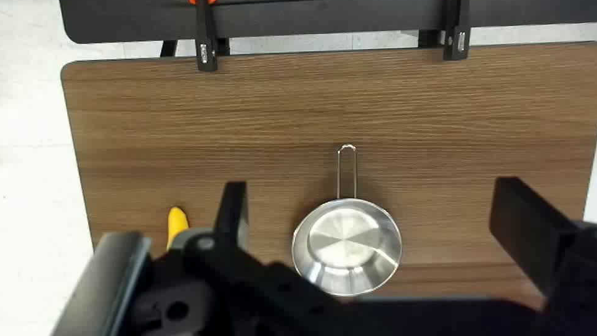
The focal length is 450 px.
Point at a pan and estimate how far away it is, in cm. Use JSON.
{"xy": [347, 241], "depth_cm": 57.4}
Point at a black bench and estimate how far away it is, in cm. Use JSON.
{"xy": [331, 18], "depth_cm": 49.0}
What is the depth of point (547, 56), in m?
0.503
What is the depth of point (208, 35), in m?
0.468
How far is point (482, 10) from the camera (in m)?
0.488
